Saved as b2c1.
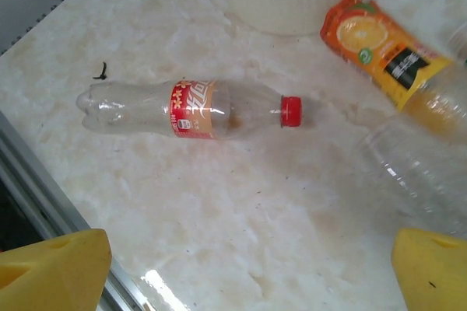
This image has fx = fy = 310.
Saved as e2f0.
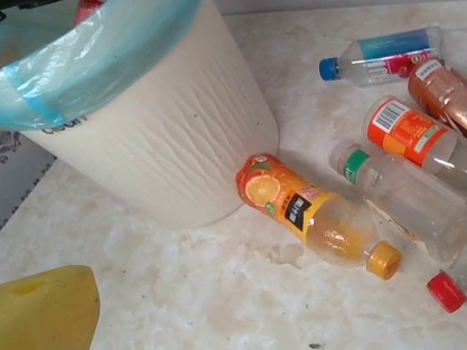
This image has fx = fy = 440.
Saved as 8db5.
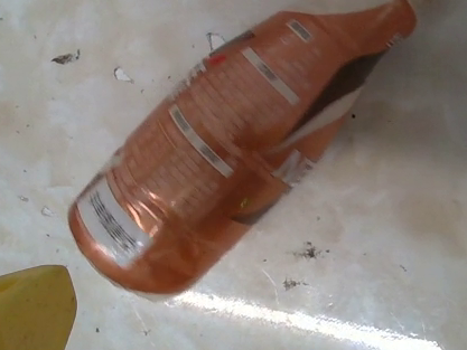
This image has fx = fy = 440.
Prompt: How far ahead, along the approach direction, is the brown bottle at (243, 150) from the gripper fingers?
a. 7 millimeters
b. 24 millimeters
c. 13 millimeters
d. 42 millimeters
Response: d.

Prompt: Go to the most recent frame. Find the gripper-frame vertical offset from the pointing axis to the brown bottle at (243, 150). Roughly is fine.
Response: 9 millimeters up

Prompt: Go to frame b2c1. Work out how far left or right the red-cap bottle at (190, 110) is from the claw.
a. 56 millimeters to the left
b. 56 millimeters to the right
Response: a.

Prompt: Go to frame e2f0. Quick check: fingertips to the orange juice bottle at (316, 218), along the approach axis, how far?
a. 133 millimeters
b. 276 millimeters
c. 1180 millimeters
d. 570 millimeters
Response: b.

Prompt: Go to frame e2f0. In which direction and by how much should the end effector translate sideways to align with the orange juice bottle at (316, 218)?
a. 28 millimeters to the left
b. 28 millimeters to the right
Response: b.

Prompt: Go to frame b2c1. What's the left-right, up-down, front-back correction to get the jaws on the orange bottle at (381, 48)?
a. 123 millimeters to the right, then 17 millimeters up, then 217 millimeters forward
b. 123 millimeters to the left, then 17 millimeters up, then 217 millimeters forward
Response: a.

